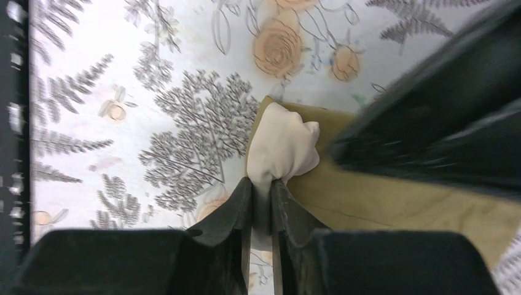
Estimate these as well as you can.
Operator: Would swinging the camera right bring the floral cloth at x=156, y=70 closer to the middle of the image?
[A] no [B] yes
Robot: [A]
Operator: Suppose the image is cut down the middle and the two halves trade places. Would the part of the floral cloth at x=156, y=70 then sit in the right-hand half?
[A] no [B] yes
Robot: [B]
